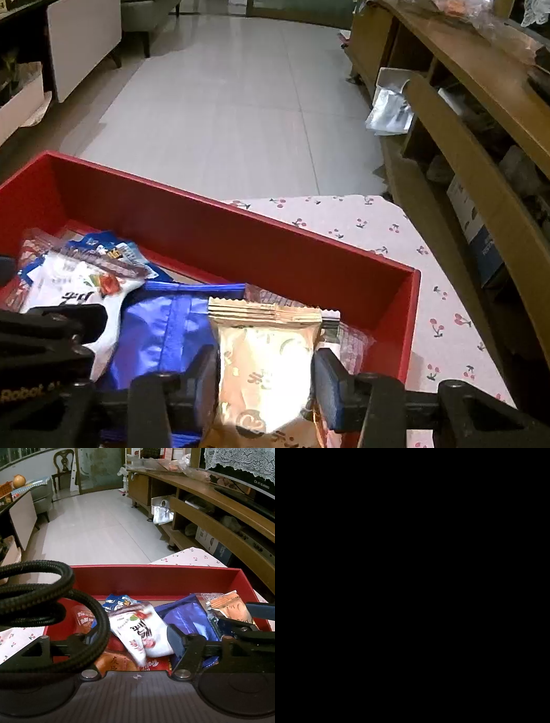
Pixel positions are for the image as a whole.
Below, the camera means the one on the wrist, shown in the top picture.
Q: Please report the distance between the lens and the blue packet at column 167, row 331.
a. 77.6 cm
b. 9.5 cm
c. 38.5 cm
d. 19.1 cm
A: d. 19.1 cm
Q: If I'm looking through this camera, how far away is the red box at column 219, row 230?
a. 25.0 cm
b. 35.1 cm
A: a. 25.0 cm
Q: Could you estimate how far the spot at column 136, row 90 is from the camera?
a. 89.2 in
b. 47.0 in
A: b. 47.0 in
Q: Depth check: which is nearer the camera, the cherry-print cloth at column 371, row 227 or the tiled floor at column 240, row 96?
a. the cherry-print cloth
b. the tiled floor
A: a. the cherry-print cloth
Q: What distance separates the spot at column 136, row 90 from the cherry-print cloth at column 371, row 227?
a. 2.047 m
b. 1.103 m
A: b. 1.103 m
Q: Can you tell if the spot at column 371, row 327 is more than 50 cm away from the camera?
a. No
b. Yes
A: a. No
